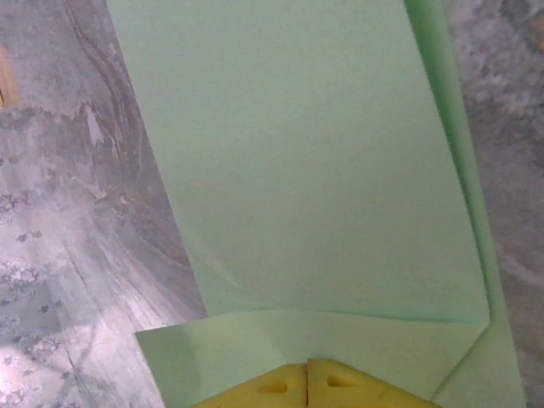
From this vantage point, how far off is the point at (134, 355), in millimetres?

around 267 millimetres

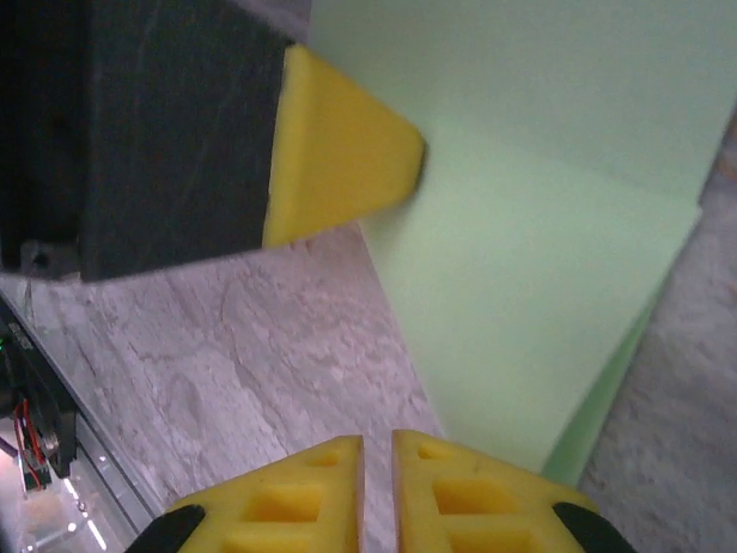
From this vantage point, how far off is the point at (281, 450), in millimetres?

around 162 millimetres

